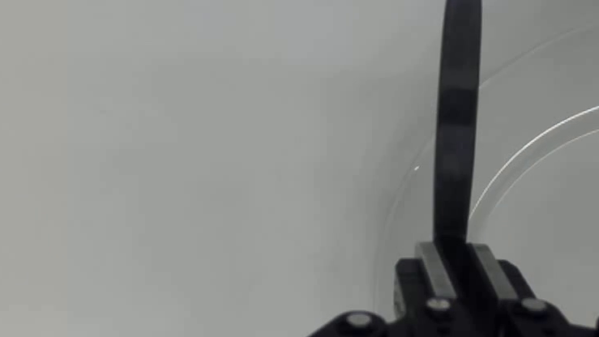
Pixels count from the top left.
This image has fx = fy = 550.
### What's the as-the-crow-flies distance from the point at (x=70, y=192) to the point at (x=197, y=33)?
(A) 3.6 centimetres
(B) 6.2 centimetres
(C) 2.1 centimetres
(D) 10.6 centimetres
D

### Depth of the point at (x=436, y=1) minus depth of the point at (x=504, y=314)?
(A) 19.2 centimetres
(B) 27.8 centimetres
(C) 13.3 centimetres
C

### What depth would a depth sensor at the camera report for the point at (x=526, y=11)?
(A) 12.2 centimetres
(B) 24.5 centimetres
B

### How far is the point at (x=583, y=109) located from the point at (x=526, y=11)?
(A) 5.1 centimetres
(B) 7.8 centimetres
A

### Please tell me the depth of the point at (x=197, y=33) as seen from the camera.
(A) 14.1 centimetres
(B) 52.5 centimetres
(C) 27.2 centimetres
C

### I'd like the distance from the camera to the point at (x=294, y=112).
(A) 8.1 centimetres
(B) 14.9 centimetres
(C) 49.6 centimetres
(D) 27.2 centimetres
D

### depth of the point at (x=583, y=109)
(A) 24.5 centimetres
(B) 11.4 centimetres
A

